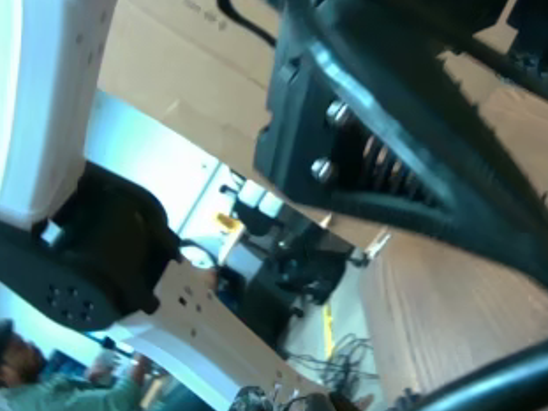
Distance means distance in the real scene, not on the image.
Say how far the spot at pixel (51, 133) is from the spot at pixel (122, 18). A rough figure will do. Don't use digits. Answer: seventy-eight centimetres
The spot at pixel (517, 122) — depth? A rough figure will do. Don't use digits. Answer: eighty-three centimetres
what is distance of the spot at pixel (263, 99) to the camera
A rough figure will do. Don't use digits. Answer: one hundred five centimetres
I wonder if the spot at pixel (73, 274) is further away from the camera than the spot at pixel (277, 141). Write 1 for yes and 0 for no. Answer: 1
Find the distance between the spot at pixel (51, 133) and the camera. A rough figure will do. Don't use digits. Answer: thirty-one centimetres
